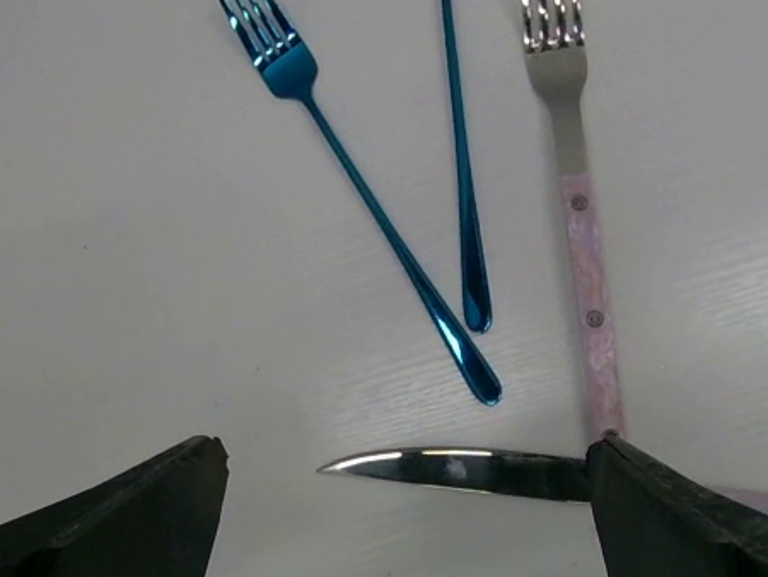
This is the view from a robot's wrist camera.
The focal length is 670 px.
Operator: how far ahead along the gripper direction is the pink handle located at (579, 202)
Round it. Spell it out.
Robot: Fourteen centimetres.
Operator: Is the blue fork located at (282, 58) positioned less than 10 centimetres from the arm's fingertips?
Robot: No.
